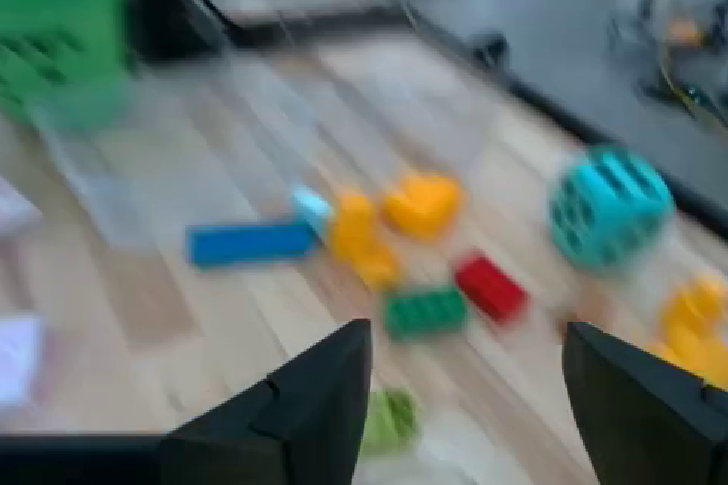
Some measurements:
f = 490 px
If the image were flipped vertically, which would be further left, the blue brick at [249, 242] or the cyan die at [610, 197]?
A) the cyan die
B) the blue brick
-> B)
A pointer held at the green brick at [425, 312] should indicate the cyan die at [610, 197]. Which way in the image does it aim horizontally, right or left?
A) left
B) right
-> B)
Turned a quarter turn counterclockwise, would the green brick at [425, 312] sit above the blue brick at [249, 242] in the picture?
A) yes
B) no
-> A)
After turning the picture upside down, would the green brick at [425, 312] end up nearer the bottom edge than the cyan die at [610, 197]?
A) no
B) yes
-> A)
